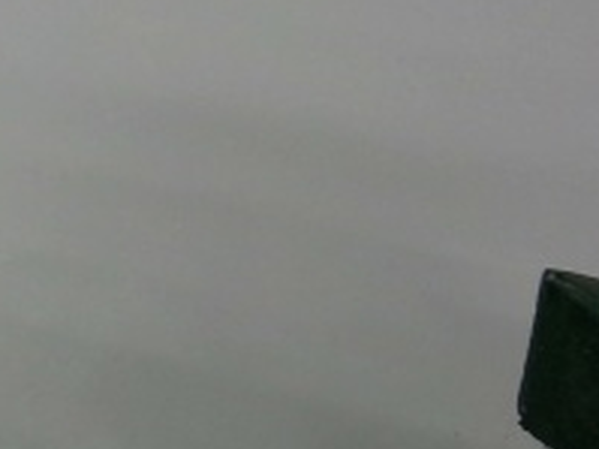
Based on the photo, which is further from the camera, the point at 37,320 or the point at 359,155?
the point at 359,155

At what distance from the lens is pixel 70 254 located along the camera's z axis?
138 millimetres

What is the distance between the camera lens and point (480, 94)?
18.8 cm

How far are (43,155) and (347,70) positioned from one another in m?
0.085

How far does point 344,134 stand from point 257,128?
0.022 meters

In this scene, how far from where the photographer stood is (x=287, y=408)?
12.8 centimetres

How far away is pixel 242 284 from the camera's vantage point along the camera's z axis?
0.464 feet

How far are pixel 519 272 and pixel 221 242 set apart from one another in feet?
0.220

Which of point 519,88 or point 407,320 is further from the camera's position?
point 519,88

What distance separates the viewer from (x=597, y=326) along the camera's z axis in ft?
0.280

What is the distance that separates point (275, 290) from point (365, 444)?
0.119ft

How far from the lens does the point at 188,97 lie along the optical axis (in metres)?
0.170

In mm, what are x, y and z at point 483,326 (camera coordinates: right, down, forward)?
(38, 22, 147)

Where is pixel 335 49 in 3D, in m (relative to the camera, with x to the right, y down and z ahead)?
(0.009, -0.049, 0.189)

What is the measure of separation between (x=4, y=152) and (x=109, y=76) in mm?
36

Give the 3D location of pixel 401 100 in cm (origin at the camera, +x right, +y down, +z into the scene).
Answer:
(2.6, -3.2, 18.2)

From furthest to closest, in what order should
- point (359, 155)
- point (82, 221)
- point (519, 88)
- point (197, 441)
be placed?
1. point (519, 88)
2. point (359, 155)
3. point (82, 221)
4. point (197, 441)

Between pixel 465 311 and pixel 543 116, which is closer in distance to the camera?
pixel 465 311

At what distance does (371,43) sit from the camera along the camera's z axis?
19.3 centimetres

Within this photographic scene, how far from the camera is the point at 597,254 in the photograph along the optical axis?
0.539 ft

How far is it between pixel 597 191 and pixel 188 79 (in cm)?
10.5

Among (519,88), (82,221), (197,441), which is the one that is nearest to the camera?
(197,441)

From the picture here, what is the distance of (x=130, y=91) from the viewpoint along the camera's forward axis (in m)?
0.167
